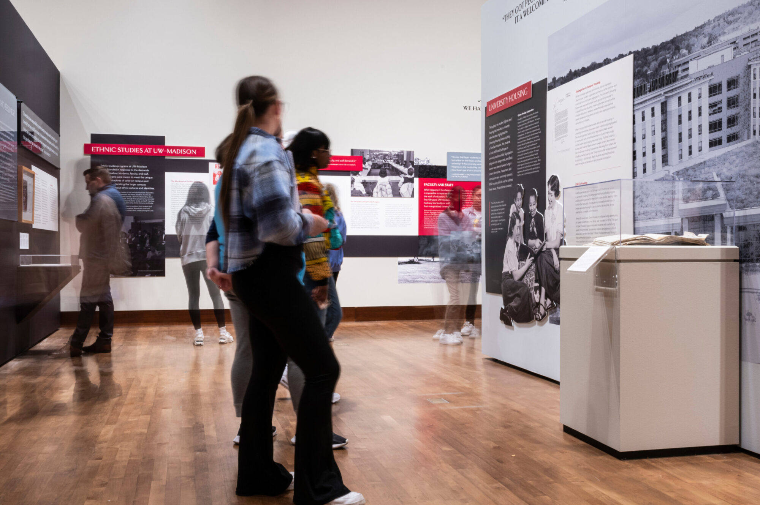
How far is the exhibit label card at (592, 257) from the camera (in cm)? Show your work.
Opposite edges: (568, 271), (612, 247)
Physical size: about 22.7 cm
Size in pixels = sqrt((612 - 568)^2 + (271 - 247)^2) = 50 px
Focal length: about 600 px
Depth = focal length * physical size / size in pixels = 600 * 22.7 / 50 = 272.4 cm
